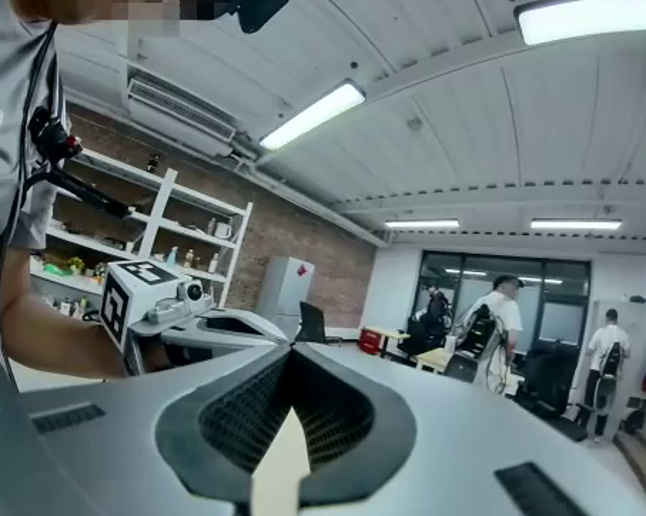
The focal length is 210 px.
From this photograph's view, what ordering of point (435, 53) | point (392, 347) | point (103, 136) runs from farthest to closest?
point (392, 347) → point (103, 136) → point (435, 53)

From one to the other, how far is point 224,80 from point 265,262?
2.691 m

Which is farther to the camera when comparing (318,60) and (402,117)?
(402,117)

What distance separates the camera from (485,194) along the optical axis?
2.529m

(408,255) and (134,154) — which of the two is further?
(408,255)

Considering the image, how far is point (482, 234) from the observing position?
396.6 centimetres

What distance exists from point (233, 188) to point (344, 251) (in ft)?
9.190

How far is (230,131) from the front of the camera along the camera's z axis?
2155 millimetres

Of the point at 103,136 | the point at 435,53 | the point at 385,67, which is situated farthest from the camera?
the point at 103,136

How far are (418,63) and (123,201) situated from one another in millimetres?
3337

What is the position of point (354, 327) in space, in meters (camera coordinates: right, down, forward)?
(0.789, 1.707, 5.330)

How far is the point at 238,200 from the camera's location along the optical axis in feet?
10.318

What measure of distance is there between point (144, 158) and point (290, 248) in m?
2.736

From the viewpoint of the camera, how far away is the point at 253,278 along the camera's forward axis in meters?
3.387

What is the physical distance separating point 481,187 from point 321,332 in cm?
274.6

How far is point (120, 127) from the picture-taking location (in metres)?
1.796

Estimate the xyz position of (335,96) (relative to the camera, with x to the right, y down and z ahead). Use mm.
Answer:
(118, -1079, 1235)

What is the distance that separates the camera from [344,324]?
506.1 centimetres

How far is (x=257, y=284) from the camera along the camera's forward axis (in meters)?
3.452

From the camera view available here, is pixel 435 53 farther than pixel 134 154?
No

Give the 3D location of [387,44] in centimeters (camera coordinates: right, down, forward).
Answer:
(49.4, -141.2, 106.7)

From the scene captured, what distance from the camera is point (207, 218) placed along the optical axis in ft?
9.080

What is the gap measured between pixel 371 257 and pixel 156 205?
490.4cm
